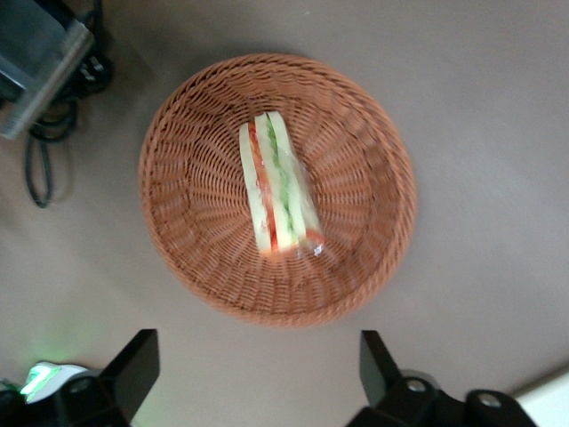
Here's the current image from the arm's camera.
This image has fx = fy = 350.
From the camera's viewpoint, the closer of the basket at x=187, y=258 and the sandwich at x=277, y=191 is the sandwich.
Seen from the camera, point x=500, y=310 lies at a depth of 0.403 metres.
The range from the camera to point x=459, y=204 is 0.373 metres.
